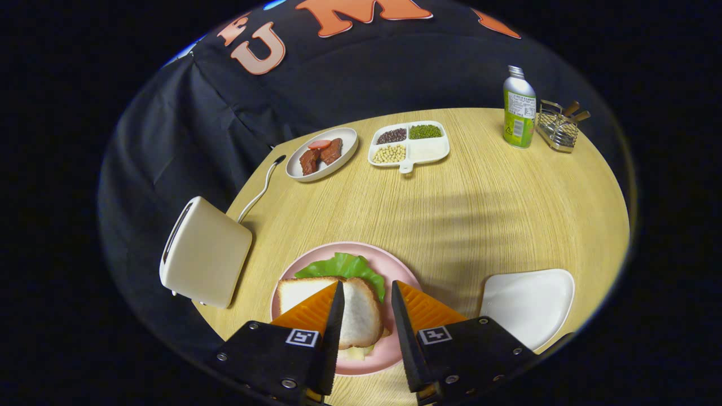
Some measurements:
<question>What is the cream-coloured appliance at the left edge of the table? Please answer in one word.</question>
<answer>Toaster</answer>
<question>Let me know the depth of the pink plate near (403, 270).</question>
<answer>About 7.0 inches.</answer>
<question>Which is closer: the surface at (229, 170), the greens near (344, 266)?</question>
<answer>Closer: the greens near (344, 266)</answer>
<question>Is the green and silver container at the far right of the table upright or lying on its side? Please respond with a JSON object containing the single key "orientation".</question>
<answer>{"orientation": "upright"}</answer>
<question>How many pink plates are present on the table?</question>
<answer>One pink plate</answer>
<question>If I'm looking through this camera, how far away is the bread slice near (361, 316)?</question>
<answer>5.5 inches or so.</answer>
